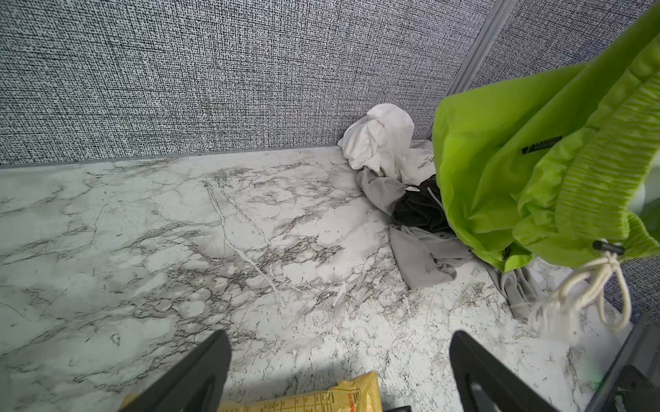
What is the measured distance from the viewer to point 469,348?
0.259 feet

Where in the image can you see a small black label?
[540,144]

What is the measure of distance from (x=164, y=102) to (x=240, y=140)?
160 mm

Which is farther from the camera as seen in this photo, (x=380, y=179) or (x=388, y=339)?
(x=380, y=179)

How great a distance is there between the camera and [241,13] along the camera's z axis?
43.6 centimetres

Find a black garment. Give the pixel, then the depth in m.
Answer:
(418, 210), 0.451 m

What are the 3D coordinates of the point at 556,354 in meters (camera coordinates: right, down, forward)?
(0.395, 0.244, 0.416)

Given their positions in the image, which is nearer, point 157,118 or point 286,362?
point 286,362

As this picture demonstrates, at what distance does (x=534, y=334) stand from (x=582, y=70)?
0.421 m

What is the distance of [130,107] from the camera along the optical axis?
17.65 inches

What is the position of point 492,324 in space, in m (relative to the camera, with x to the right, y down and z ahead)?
(0.284, 0.196, 0.424)

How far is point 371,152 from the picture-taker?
0.557 metres

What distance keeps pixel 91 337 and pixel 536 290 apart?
0.744 m

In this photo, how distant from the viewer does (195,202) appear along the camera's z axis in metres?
0.431

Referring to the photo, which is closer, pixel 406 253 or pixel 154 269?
pixel 154 269

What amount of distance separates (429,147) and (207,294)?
78.8 centimetres

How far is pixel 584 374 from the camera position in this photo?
40.4 centimetres

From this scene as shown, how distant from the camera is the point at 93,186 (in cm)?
40.2

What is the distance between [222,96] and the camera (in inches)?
20.00
